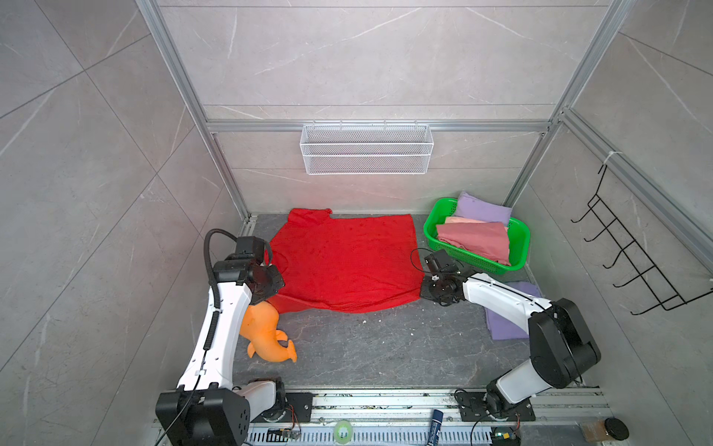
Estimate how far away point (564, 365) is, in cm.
44.2
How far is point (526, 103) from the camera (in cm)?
89.6
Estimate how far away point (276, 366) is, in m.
0.825
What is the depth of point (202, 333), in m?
0.441
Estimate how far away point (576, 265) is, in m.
0.867
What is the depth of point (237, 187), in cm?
113.7
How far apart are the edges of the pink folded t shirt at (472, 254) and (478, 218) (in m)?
0.149
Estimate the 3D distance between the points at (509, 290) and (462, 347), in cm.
38.5
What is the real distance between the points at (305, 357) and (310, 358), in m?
0.017
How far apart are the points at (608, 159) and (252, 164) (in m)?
1.146
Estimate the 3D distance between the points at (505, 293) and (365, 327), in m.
0.485
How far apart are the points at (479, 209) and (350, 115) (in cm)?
62.0
